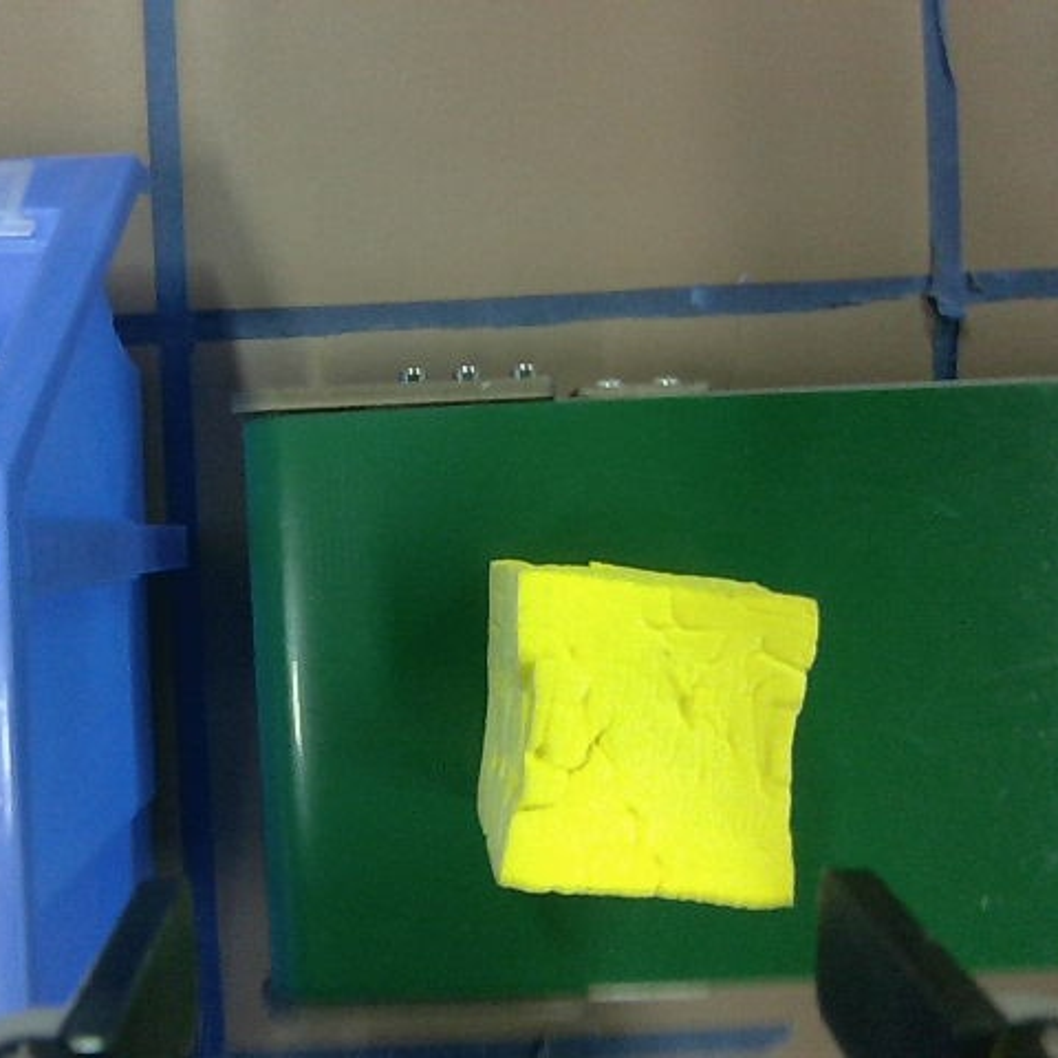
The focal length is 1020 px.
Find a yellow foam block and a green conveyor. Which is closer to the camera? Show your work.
Yellow foam block: pixel (644, 704), depth ≈ 19.6 cm
Green conveyor: pixel (944, 516), depth ≈ 25.5 cm
Depths: 19.6 < 25.5
Closer: yellow foam block
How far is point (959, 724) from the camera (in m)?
0.253
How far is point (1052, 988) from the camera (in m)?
0.312
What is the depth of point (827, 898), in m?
0.137
